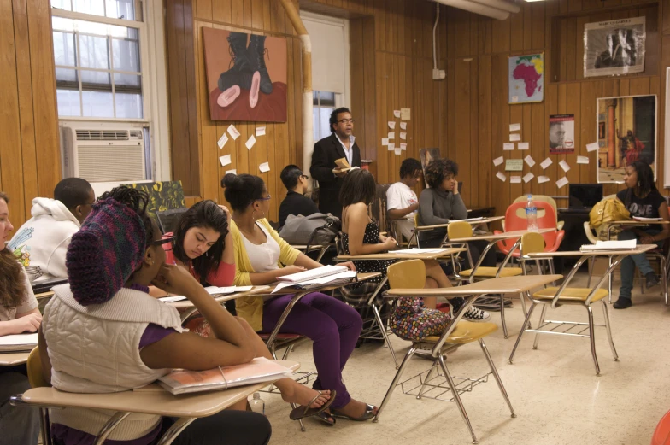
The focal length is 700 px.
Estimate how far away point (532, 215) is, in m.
7.113
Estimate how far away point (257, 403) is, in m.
3.887
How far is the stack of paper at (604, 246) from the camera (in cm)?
459.4
